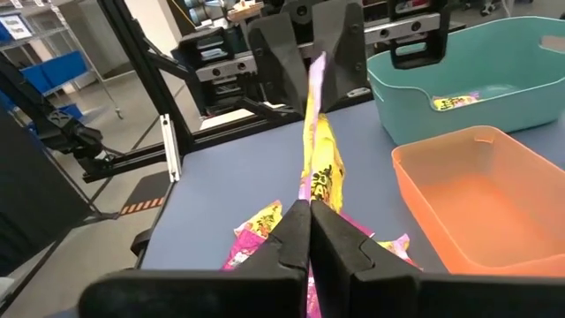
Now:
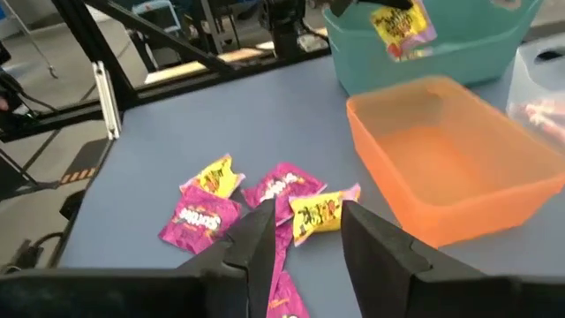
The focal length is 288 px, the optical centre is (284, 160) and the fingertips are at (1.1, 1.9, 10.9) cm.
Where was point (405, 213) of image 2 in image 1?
[458, 269]
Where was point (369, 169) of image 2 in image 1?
[417, 219]
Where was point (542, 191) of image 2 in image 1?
out of view
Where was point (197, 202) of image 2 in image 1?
[251, 247]
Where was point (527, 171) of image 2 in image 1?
out of view
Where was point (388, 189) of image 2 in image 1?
[438, 243]
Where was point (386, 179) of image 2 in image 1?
[435, 233]
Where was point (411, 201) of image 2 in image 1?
[463, 258]
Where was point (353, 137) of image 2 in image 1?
[399, 187]
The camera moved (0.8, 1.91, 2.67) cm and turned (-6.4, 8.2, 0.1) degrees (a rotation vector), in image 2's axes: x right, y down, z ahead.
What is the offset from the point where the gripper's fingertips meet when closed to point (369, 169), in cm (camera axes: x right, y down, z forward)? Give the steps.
In image 1: (417, 219)
Lens distortion: small
Without the rotation = (417, 219) rotated by (6.4, -8.2, -0.1) degrees = (368, 184)
Shift in y = 184 − 169 = 15 px
Pixels from centre = 184 − 160 = 24 px
Depth = (focal length × move down − pixels from centre × move ahead) / shift = (288 × 1.91 − 24 × 2.67) / 15 = (550.08 − 64.08) / 15 = 486 / 15 = 32.4 cm
Right of the camera = (x − centre x) × depth / focal length = (369 − 284) × 32.4 / 288 = 9.6 cm
Down from the camera = (y − centre y) × depth / focal length = (169 − 160) × 32.4 / 288 = 1.0 cm
Offset = (right, down, depth) − fingertips = (9.6, 1.0, 32.4) − (1.1, 1.9, 10.9) = (8.5, -0.9, 21.5) cm
Is that point where the fingertips would close? no
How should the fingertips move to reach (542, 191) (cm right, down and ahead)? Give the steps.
In image 1: out of view, so can't triangulate
Depth ≈ 21.3 cm
Right of the camera ≈ 19.3 cm
Down from the camera ≈ 2.3 cm
Offset = (right, down, depth) − fingertips = (19.3, 2.3, 21.3) − (1.1, 1.9, 10.9) = (18.2, 0.4, 10.4) cm
Is that point where the fingertips would close? no
